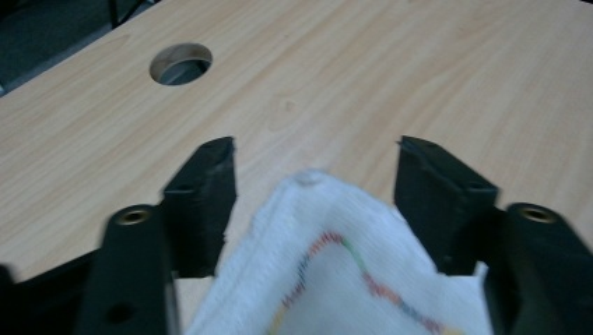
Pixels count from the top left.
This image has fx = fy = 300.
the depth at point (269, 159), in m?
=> Depth: 0.186 metres.
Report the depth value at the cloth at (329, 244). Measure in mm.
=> Approximately 157 millimetres.
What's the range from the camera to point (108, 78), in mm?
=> Somewhere near 231 millimetres.
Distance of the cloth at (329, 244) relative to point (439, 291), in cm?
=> My estimate is 5.6 centimetres.
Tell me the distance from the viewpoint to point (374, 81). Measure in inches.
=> Point (374, 81) sits about 8.6 inches away.
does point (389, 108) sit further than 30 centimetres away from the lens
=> no
